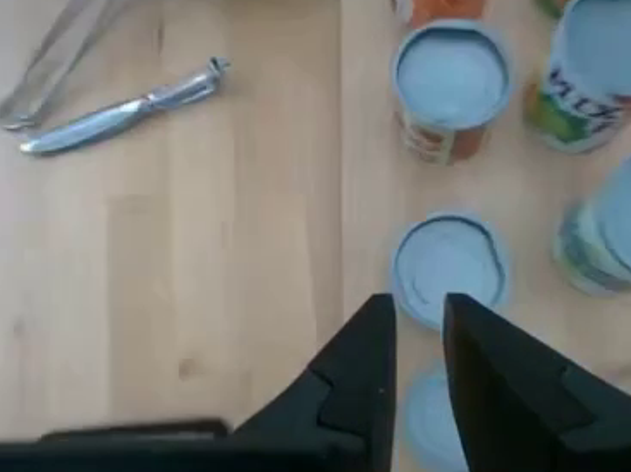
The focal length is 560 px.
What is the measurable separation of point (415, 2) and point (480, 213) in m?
0.132

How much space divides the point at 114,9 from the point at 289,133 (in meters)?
0.173

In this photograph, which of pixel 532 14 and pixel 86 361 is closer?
pixel 532 14

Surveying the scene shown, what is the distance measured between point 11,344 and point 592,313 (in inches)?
14.80

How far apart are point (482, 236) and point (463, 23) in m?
0.116

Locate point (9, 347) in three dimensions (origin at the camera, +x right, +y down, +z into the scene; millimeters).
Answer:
(-206, 75, 398)

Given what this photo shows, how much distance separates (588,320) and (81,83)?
1.275 feet

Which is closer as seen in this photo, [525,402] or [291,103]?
[525,402]

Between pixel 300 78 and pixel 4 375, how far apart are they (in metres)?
0.287

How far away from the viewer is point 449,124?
28.4cm

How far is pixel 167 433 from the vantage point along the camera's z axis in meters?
0.366

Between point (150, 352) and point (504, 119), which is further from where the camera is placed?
point (150, 352)

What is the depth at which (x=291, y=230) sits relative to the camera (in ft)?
1.271

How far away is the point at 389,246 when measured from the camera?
1.083 ft

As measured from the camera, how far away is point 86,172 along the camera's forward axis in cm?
41.7

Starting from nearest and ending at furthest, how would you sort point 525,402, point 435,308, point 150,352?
point 525,402 → point 435,308 → point 150,352

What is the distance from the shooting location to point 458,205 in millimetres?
329

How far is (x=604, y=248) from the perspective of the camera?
243 millimetres

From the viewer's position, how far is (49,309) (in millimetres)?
400

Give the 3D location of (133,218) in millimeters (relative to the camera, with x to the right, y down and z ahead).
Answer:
(-126, -12, 405)

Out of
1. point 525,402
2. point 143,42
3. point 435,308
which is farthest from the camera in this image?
point 143,42

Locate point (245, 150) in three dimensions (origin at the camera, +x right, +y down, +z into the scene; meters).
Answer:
(-0.049, -0.061, 0.404)

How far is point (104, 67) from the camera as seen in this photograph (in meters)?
0.433
